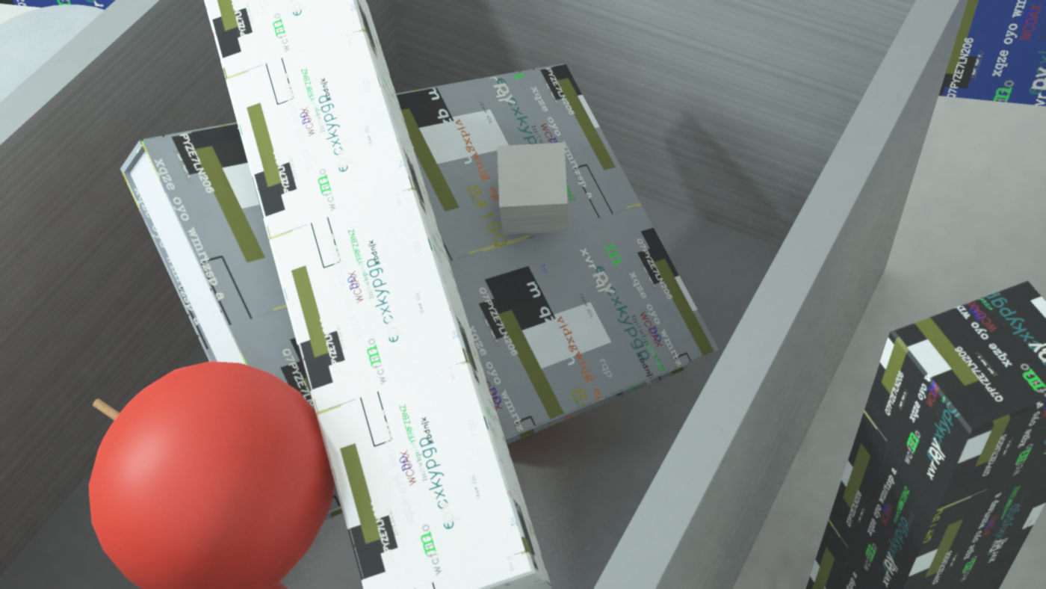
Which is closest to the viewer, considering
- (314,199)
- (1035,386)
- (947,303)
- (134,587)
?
(1035,386)

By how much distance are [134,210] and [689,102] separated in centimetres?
23.8

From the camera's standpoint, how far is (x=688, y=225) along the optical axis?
656 mm

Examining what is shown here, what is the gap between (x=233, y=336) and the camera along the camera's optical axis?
42.8 centimetres

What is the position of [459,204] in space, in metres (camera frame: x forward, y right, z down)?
(0.501, -0.023, -0.032)

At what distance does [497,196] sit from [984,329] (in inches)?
7.67

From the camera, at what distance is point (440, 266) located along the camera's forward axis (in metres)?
0.40

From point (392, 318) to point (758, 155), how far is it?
0.27 m

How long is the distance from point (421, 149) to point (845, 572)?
8.00 inches

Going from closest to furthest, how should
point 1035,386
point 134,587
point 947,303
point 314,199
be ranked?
point 1035,386 < point 314,199 < point 134,587 < point 947,303

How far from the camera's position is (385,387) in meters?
0.39

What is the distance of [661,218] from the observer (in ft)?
2.16

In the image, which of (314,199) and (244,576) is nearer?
(244,576)

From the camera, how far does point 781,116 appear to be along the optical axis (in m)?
0.59

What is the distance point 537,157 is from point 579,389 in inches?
3.22

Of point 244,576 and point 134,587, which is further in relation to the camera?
point 134,587

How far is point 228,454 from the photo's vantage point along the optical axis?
0.36m

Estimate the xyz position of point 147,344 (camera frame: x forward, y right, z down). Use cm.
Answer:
(57.1, -15.1, 2.0)

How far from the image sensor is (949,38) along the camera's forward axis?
520mm

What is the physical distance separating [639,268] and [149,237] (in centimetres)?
18.7

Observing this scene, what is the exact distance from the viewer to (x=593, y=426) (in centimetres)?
58.3

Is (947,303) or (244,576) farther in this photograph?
(947,303)

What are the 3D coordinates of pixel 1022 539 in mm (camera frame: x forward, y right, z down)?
(428, 151, 74)
